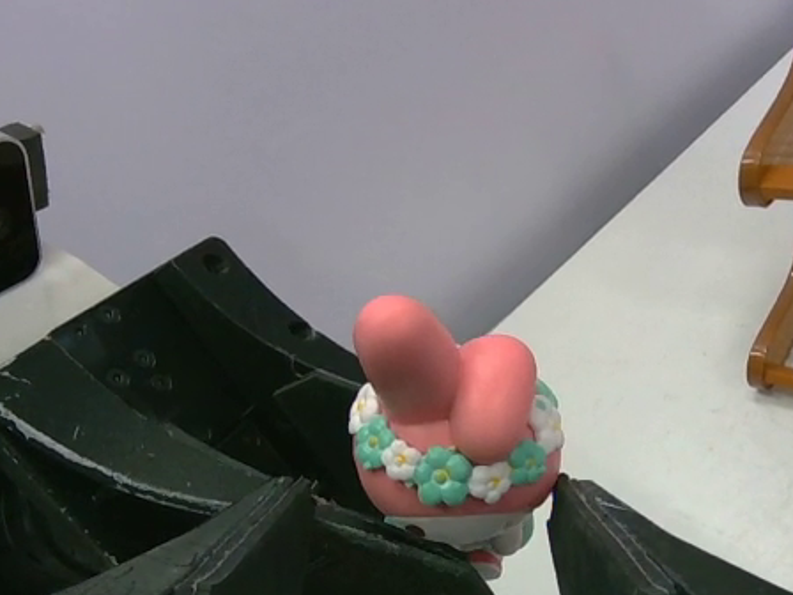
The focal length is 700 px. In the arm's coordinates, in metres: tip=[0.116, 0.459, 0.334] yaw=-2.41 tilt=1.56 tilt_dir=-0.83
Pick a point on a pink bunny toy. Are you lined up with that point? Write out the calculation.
Pink bunny toy: pixel (455, 425)
Spot straight below the gripper: (419, 466)
Gap right in the image: about 0.017 m
Gap up in the image: about -0.005 m (measured in the arm's xy plane; from this camera angle, the point appears above the landing spot)
Image right, in the arm's axes = (cos(yaw), sin(yaw)) = (cos(-2.41), sin(-2.41)) = (-0.744, -0.668)
Image up, in the arm's axes = (-sin(yaw), cos(yaw)) = (0.668, -0.744)
Move = gap right * image right + gap up * image up = 0.017 * (-0.744, -0.668) + (-0.005) * (0.668, -0.744) = (-0.016, -0.008) m
Target = tip + move = (0.116, 0.459) + (-0.016, -0.008) = (0.100, 0.451) m
Distance to move = sqrt((-0.016)^2 + (-0.008)^2) = 0.018 m
Lined up (within 0.02 m)? 0.018 < 0.02, so yes
